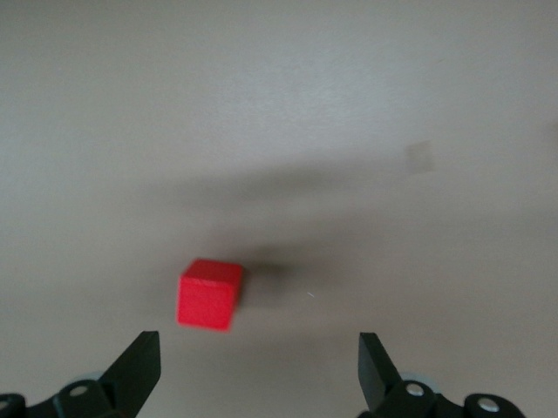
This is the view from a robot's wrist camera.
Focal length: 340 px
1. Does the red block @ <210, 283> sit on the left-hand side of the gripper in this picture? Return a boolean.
True
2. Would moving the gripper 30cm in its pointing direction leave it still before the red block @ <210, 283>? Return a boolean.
False
